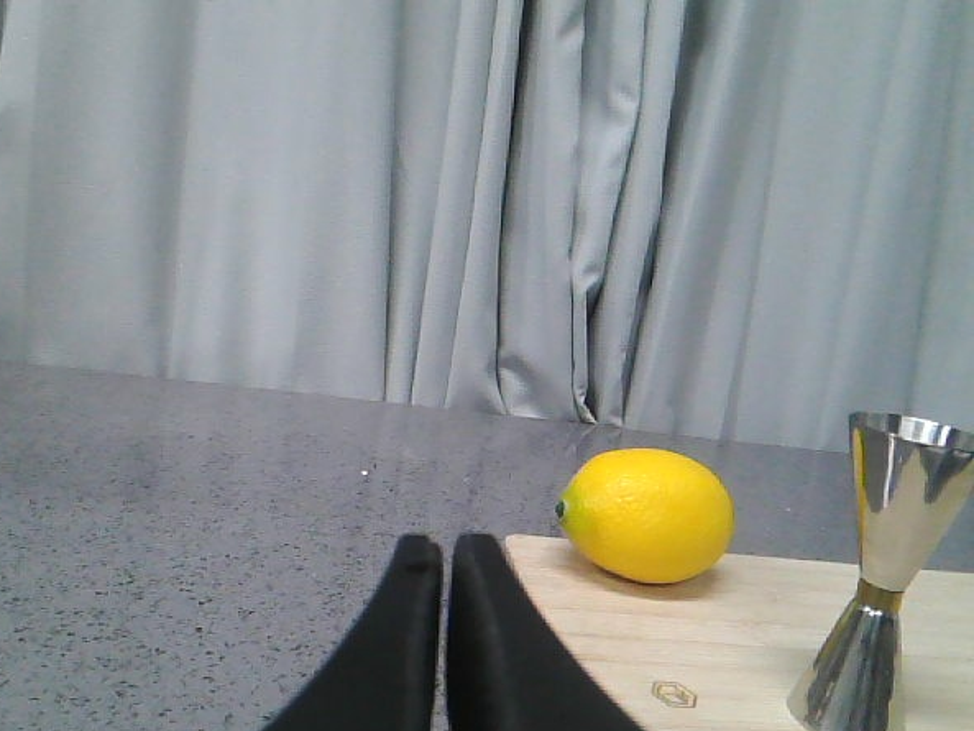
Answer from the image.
Q: Which half of the photo would a careless crop have to discard to lose the jigger, right or left?
A: right
Q: Leave the leftmost of the two items and take the other. Which one gets taken, the lemon or the jigger?
A: the jigger
Q: If a tool sits on the right side of the lemon in the camera's view and pushes it sideways, will the lemon move away from the gripper?
A: no
